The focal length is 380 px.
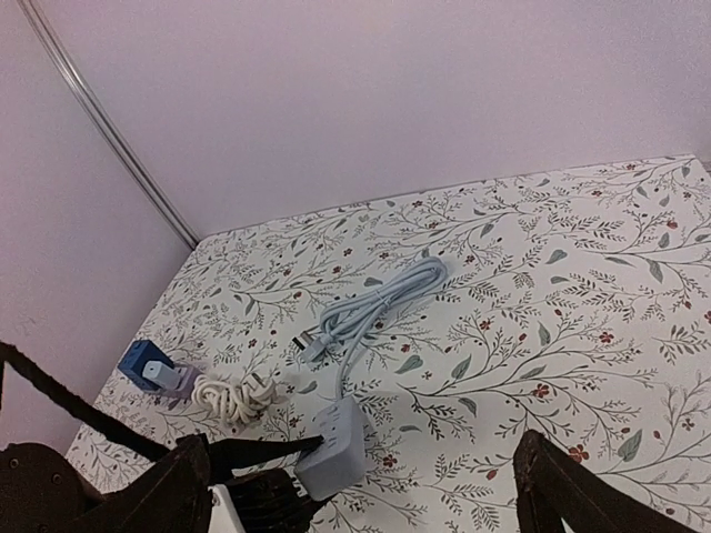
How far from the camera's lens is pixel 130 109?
70.2cm

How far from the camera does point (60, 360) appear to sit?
619 mm

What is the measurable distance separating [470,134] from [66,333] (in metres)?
0.882

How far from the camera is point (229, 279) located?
0.735 m

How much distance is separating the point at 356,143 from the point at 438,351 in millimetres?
388

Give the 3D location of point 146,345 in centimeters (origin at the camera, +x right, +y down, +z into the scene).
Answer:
(-32.4, 12.5, 51.2)

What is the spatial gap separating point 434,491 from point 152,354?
0.448m

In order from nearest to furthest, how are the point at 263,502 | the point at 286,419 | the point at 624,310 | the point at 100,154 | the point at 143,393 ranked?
1. the point at 263,502
2. the point at 624,310
3. the point at 286,419
4. the point at 143,393
5. the point at 100,154

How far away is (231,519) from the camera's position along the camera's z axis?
13.6cm

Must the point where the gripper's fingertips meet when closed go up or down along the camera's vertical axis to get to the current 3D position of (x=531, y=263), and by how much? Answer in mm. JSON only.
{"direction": "up", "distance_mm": 54}

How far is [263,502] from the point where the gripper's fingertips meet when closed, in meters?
0.084

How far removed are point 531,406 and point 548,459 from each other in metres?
0.286

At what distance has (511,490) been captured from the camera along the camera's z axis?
26.9 cm

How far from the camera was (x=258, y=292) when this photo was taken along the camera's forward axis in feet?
2.146

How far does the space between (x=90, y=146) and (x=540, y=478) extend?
98.7 cm

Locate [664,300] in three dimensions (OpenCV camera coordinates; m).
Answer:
(0.332, 0.039, 0.314)

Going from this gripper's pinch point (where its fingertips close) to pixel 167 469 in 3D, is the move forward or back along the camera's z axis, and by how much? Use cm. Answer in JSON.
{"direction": "back", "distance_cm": 2.1}

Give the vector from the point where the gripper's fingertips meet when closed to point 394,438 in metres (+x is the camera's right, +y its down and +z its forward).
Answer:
(0.037, 0.124, 0.263)

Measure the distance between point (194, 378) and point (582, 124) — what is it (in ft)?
2.312

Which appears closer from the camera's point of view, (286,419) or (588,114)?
(286,419)

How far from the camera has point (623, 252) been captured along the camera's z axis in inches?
15.05

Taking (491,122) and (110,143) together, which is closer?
(491,122)

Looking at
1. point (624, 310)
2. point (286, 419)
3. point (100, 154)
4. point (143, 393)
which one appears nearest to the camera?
point (624, 310)

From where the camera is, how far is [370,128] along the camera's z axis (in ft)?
1.975

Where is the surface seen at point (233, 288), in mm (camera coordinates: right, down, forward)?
(-236, 46, 701)

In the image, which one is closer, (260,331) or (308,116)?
(260,331)

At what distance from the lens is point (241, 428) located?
44.5cm
